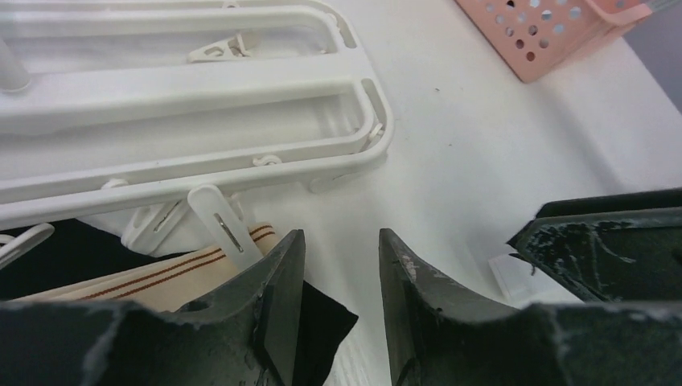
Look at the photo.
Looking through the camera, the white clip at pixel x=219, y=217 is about one hundred sixty-six millimetres away.
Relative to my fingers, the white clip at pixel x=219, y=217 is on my left.
